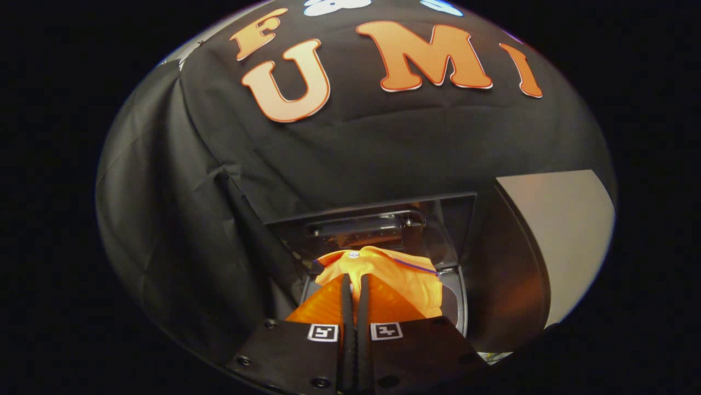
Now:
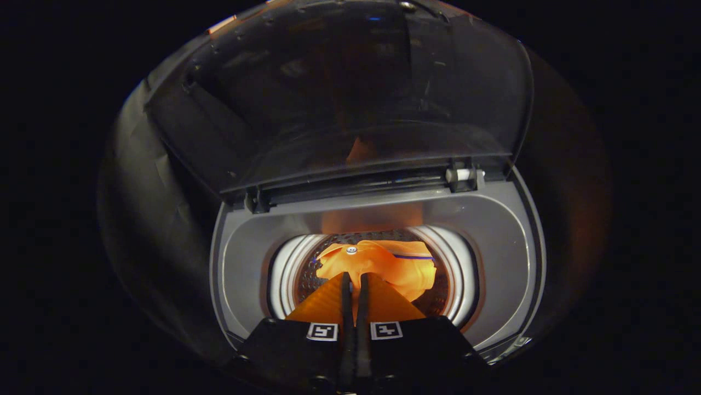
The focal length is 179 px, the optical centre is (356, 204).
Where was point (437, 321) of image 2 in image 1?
on the gripper
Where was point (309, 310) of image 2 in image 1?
on the gripper
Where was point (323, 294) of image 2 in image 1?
on the gripper
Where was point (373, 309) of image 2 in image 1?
on the gripper
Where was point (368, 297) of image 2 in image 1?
on the gripper
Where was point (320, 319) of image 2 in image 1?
on the gripper
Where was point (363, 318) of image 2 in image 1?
on the gripper
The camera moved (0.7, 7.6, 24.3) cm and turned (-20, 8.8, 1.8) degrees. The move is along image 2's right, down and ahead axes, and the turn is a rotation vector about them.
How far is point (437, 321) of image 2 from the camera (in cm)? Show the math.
Match in image 1: it moves with the camera, so can't triangulate
Depth ≈ 6.4 cm
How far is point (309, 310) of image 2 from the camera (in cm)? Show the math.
Match in image 1: it moves with the camera, so can't triangulate
Depth ≈ 8.8 cm
